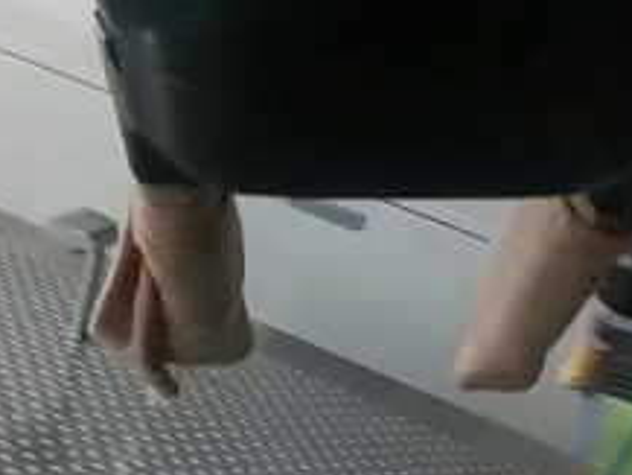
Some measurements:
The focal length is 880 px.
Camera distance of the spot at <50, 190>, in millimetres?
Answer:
1377 mm
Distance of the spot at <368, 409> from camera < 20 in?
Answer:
no
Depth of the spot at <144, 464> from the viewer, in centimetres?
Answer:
60.3 cm
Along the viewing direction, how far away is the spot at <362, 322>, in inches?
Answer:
50.6 in
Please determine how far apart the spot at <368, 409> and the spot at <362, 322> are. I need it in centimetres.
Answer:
51.9 cm
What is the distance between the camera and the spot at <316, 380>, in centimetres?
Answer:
78.6 cm
